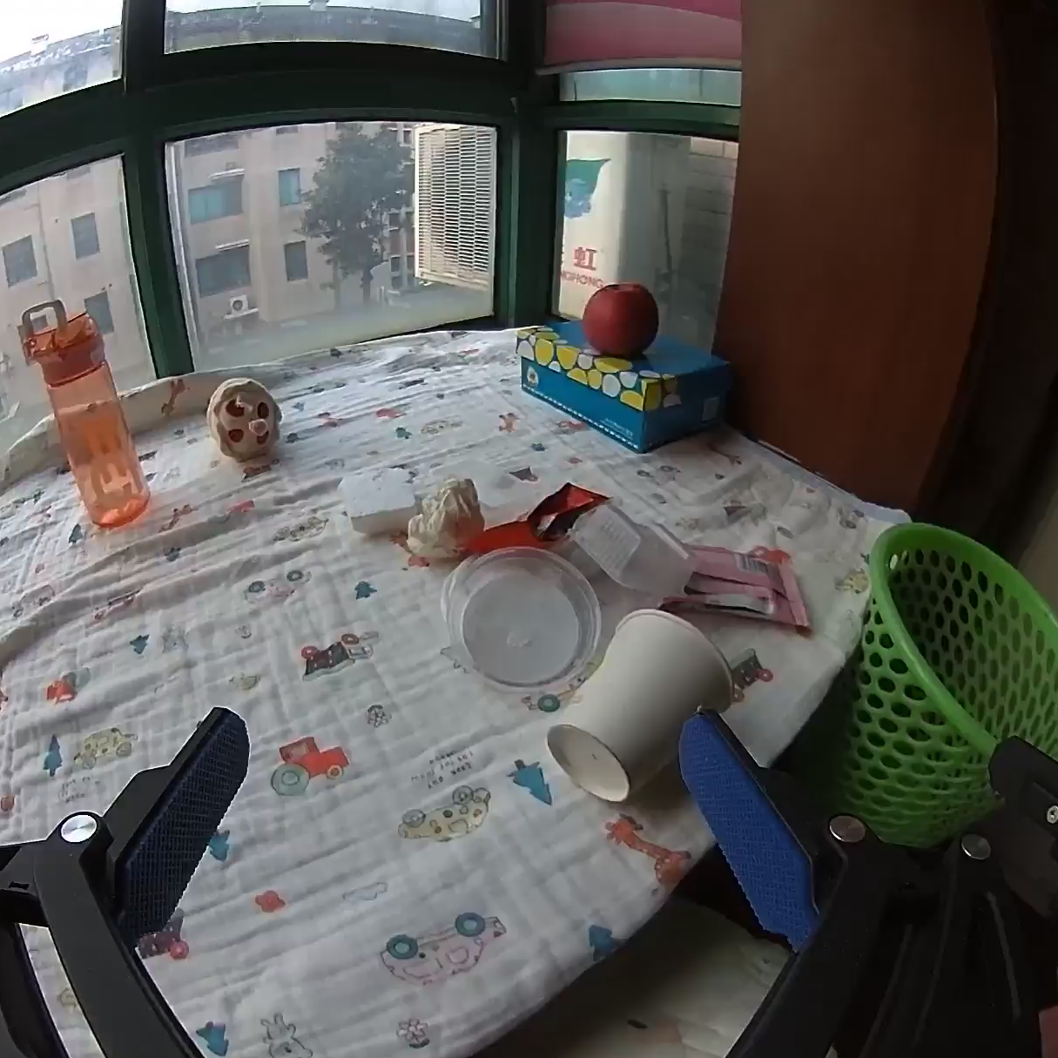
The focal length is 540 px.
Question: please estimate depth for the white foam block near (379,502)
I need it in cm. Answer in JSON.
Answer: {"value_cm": 43.5}

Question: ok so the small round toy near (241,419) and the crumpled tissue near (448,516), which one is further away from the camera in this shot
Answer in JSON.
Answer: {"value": "small round toy"}

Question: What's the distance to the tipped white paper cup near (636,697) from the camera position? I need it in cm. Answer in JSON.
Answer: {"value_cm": 23.9}

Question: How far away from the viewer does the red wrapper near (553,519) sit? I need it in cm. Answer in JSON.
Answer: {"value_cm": 36.0}

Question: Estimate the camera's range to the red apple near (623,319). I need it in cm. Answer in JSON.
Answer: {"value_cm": 51.1}

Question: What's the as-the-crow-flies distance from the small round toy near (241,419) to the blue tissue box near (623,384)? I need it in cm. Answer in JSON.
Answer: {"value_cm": 39.5}

